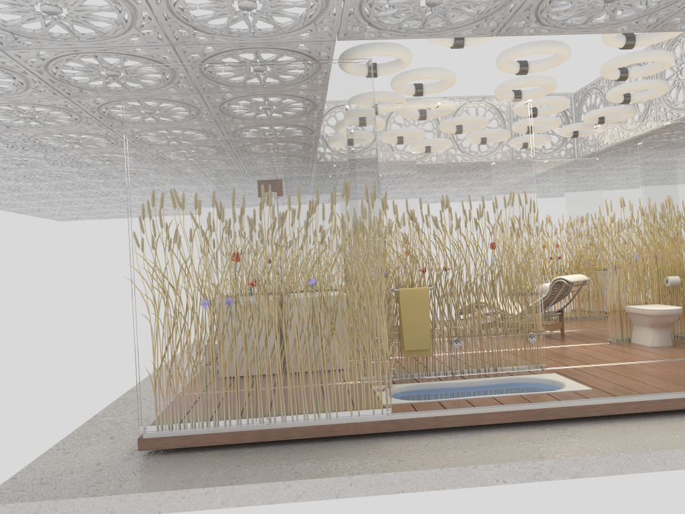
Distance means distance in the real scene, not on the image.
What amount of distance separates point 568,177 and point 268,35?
6.79m

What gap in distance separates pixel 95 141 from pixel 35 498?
492 centimetres

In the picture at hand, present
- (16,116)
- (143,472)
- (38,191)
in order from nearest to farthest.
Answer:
(143,472) < (16,116) < (38,191)

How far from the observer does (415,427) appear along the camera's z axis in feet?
14.2

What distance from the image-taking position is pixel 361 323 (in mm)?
4299

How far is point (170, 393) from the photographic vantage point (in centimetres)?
419

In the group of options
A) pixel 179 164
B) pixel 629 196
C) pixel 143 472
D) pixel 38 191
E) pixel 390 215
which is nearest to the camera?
pixel 143 472

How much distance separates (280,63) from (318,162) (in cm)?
76

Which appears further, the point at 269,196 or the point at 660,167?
the point at 660,167

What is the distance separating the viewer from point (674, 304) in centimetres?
709

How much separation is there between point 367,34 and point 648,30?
2.18 m

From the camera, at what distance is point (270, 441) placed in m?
4.41

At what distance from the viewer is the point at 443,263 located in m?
5.62

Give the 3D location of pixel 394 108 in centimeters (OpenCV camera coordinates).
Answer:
(49, -141, 560)

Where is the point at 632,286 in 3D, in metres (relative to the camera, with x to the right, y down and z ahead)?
(3.45, 0.35, 7.05)

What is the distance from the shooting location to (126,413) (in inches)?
219

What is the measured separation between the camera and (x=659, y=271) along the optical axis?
7083mm

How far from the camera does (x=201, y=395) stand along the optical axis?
4.21 metres

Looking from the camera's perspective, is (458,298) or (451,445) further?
(458,298)

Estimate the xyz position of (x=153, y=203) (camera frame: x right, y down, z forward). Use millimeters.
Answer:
(-1339, -377, 4202)

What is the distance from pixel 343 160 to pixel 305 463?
6.90 ft

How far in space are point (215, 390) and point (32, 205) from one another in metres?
11.2

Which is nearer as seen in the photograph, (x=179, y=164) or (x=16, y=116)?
(x=179, y=164)
